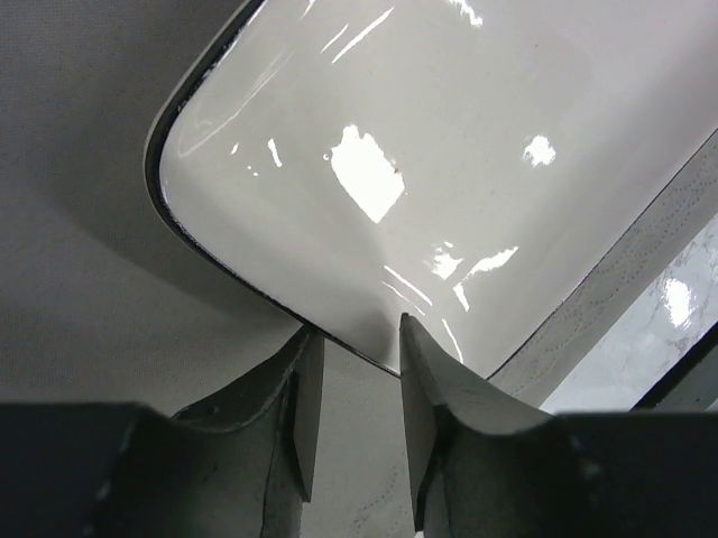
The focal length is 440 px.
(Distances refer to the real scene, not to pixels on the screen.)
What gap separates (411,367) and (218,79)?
81mm

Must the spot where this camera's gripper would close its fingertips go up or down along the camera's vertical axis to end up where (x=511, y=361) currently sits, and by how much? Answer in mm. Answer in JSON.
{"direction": "down", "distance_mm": 29}

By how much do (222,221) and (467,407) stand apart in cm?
7.8

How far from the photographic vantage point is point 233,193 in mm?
117

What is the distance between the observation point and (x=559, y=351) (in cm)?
25.0

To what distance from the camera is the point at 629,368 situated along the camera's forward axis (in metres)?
0.340

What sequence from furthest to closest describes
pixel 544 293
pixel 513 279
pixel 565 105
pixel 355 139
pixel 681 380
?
1. pixel 681 380
2. pixel 544 293
3. pixel 513 279
4. pixel 565 105
5. pixel 355 139

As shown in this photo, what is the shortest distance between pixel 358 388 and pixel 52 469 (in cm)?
16.3

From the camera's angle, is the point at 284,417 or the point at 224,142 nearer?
the point at 284,417

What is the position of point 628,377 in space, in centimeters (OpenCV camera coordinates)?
(21.0, 8.5, 34.8)

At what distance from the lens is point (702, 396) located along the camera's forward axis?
44.5 cm

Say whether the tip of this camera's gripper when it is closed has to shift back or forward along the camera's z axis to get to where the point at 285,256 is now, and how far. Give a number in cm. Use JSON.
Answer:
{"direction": "back", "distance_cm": 2.0}

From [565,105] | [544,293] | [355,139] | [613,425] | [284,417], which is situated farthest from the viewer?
[544,293]

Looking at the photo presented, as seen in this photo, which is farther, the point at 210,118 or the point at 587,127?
the point at 587,127

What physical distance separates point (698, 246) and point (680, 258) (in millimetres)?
18

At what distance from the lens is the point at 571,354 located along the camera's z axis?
0.257m

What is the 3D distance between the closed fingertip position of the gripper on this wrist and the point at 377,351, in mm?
11

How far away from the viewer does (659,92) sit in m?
0.171

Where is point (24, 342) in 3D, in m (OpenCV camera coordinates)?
(-0.093, 0.020, 0.118)

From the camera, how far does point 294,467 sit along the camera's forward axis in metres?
0.063

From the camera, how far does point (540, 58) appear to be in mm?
142

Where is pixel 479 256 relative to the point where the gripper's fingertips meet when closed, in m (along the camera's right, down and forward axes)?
(0.046, -0.024, 0.023)

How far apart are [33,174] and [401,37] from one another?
98 mm

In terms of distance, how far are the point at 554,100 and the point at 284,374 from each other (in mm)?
131

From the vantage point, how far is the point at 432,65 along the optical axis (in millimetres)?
127

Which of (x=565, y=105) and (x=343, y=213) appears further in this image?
(x=565, y=105)

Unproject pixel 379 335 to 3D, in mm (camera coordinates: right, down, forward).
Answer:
(5, 22, 152)
